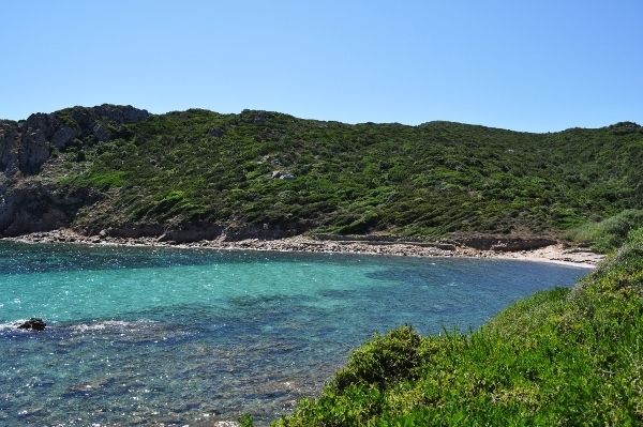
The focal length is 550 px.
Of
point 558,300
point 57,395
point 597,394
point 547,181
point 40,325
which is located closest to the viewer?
point 597,394

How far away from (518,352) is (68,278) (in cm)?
3519

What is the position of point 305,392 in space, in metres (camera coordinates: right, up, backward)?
(-0.41, -4.67, -14.28)

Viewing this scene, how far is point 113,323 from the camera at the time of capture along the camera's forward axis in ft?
74.8

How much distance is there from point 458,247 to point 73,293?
1495 inches

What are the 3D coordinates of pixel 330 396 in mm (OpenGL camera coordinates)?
(134, -2700, -8070)

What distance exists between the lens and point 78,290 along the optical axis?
107 ft

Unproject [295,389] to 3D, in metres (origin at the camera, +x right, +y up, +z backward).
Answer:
(-0.70, -4.68, -14.57)

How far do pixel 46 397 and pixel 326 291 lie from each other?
2062 cm

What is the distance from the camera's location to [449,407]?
21.7 ft

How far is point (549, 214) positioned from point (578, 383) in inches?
2258

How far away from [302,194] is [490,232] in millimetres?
25918

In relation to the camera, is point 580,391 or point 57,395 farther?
point 57,395

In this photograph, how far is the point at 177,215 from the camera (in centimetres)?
7088

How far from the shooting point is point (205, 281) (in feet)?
121

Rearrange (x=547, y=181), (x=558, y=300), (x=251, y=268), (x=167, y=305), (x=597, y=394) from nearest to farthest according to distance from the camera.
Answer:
(x=597, y=394), (x=558, y=300), (x=167, y=305), (x=251, y=268), (x=547, y=181)

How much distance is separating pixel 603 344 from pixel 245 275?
3335 cm

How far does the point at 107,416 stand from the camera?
12516 mm

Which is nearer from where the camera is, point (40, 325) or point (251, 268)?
point (40, 325)

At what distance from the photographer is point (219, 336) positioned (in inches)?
818

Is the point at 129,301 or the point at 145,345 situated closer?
the point at 145,345

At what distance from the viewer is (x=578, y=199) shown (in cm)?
6725

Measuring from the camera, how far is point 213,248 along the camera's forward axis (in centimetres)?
6331
